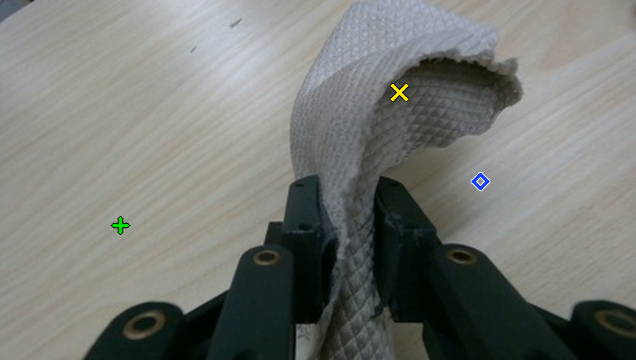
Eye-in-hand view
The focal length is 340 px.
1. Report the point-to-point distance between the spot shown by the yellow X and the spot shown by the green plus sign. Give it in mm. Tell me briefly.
156 millimeters or so.
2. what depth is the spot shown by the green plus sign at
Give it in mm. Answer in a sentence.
The spot shown by the green plus sign sits about 173 millimeters away.
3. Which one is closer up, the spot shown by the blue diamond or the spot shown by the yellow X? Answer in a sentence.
The closer one is the spot shown by the yellow X.
